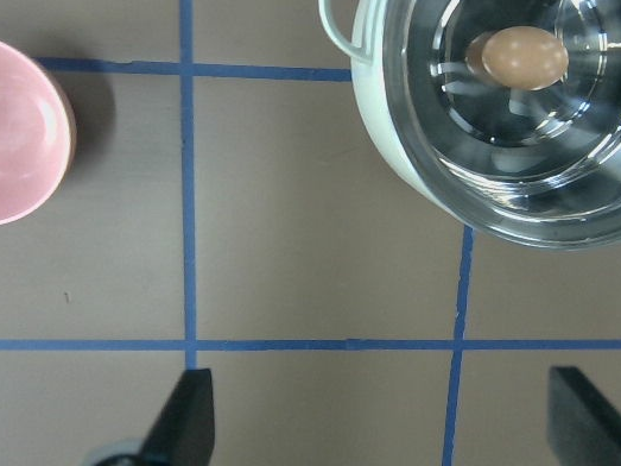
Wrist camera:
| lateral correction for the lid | right |
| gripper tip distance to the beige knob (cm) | 26.2 |
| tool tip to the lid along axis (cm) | 24.1 |
